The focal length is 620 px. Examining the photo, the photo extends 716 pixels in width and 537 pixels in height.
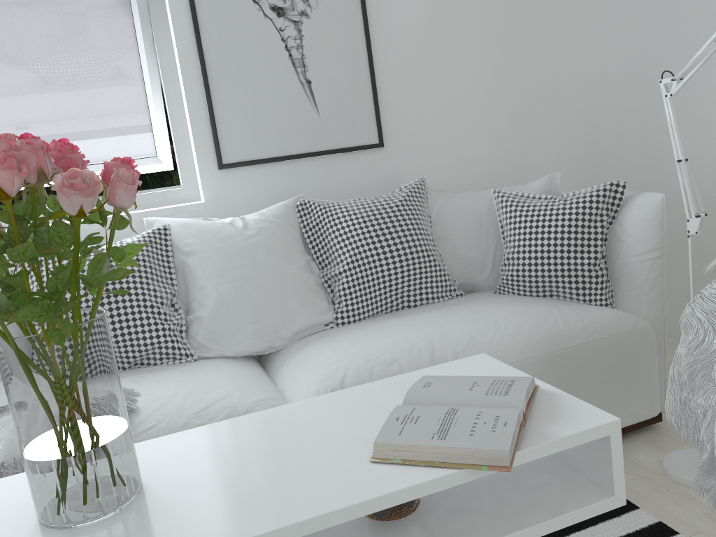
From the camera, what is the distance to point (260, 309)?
2.01 m

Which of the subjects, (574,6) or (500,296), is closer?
(500,296)

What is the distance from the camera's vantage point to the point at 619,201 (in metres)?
2.05

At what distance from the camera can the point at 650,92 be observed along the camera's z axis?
8.95 ft

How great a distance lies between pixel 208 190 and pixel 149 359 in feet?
2.67

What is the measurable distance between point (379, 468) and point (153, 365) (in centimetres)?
117

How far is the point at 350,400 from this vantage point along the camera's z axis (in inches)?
51.1

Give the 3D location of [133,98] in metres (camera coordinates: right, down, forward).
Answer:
(-0.98, -0.74, 2.71)

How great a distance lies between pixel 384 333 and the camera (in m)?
1.93

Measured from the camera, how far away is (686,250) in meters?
2.70

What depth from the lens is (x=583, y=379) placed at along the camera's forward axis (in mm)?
1884

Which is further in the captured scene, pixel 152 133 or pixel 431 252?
pixel 152 133

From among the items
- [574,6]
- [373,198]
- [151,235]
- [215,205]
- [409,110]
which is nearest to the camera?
[151,235]

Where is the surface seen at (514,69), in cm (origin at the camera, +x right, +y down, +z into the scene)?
(73, -93, 289)

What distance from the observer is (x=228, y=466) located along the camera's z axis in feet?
3.54

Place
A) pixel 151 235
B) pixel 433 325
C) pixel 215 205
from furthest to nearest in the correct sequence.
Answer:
pixel 215 205 > pixel 151 235 > pixel 433 325

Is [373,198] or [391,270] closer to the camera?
[391,270]

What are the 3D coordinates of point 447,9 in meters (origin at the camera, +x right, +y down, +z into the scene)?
(0.40, -1.15, 2.74)

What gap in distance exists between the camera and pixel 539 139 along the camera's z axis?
2.98 meters

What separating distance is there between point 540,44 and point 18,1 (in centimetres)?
222

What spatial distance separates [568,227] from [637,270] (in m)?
0.25

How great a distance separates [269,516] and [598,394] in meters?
1.33

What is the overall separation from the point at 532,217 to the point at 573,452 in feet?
3.62
